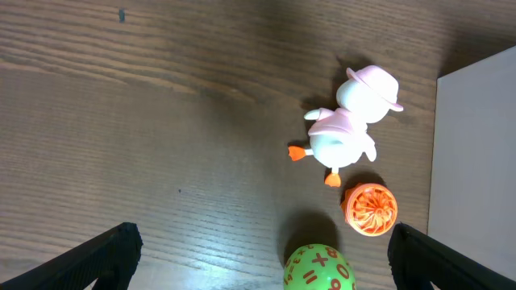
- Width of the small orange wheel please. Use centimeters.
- Width-wise, the small orange wheel comes in at 5 cm.
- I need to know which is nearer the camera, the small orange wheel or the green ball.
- Between the small orange wheel and the green ball, the one closer to the camera is the green ball.
